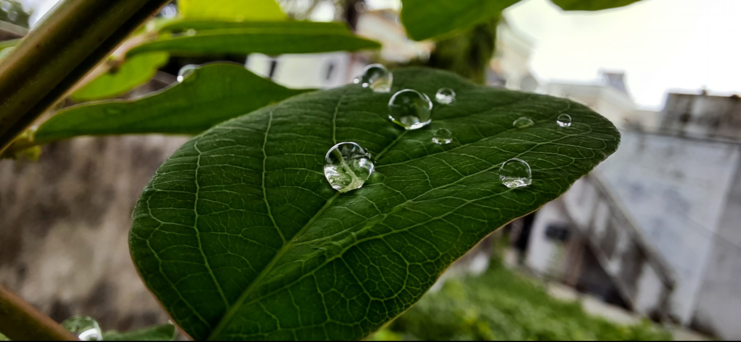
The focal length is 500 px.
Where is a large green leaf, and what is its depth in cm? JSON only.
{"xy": [352, 242], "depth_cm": 4.5}
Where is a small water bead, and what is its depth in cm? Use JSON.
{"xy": [347, 166], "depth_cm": 5.0}
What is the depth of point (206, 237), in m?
0.045
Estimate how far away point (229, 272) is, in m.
0.044
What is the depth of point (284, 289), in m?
0.045
